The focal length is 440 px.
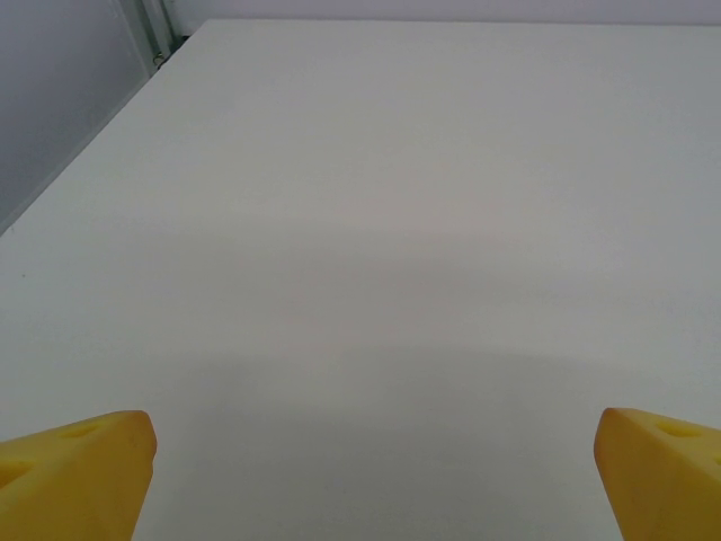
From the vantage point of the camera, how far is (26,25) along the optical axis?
0.31m

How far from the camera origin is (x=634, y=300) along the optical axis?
0.639 ft

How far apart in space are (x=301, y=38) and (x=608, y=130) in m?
0.26

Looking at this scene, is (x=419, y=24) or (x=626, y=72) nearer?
(x=626, y=72)

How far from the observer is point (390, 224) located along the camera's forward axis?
0.23m

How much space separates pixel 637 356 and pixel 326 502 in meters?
0.13

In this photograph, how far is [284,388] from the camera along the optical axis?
171 millimetres

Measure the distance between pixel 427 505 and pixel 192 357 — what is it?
106 millimetres

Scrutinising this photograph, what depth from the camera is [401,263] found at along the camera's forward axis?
21.2cm

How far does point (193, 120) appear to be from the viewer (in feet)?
1.00

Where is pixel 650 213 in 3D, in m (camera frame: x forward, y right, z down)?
(0.231, 0.155, -0.030)

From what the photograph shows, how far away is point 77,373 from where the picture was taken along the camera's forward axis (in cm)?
17.7

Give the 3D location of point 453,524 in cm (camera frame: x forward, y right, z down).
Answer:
(13.9, 3.1, 8.0)

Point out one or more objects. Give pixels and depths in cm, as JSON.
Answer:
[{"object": "bare white table", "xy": [372, 225], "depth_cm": 23.0}]

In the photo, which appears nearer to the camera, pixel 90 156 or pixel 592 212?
pixel 592 212

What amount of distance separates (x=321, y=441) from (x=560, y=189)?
18.7cm

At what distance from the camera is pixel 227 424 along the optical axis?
0.531 feet

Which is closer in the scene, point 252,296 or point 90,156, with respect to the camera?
point 252,296
